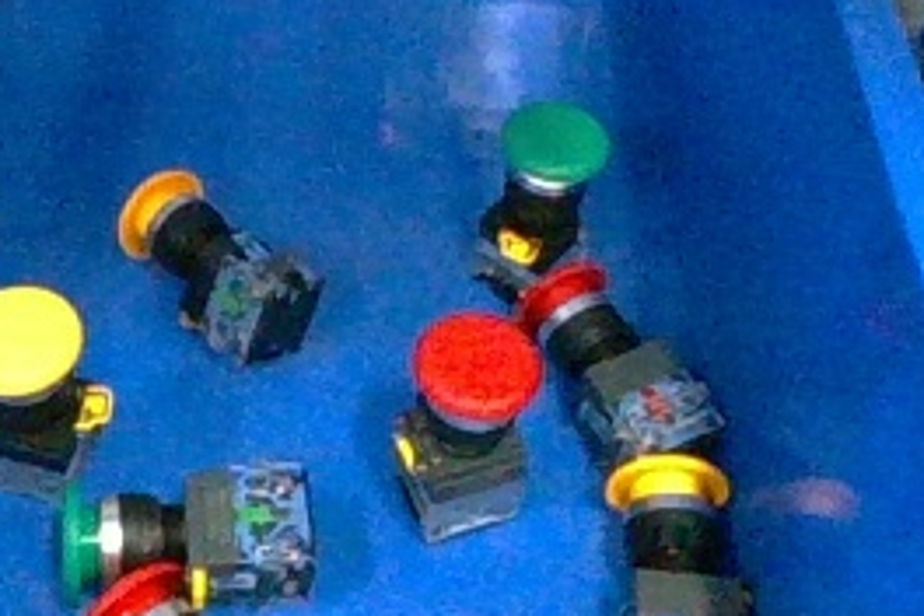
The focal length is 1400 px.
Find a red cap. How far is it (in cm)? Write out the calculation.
Position in the image: (481, 372)
Endpoints: (434, 326), (521, 412)
Apparent span = sqrt((521 - 434)**2 + (412 - 326)**2) = 122 px
Actual span ~ 3.8 cm
Distance = focal length * actual span / apparent span = 1400 * 3.8 / 122 = 43.6 cm
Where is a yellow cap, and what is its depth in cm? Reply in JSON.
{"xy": [22, 337], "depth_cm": 43.4}
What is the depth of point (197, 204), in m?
0.540
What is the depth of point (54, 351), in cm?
42.9
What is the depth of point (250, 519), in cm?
44.2
